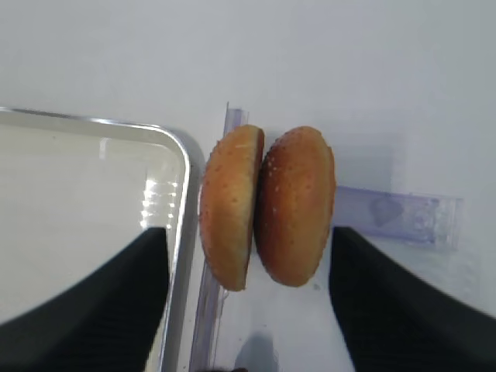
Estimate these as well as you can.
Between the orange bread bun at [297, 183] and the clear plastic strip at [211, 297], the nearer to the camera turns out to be the orange bread bun.
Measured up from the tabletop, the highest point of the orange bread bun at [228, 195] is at 11.0 centimeters.
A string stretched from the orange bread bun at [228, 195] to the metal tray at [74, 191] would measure 16.3 centimeters.
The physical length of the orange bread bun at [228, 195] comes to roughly 8.1 centimeters.
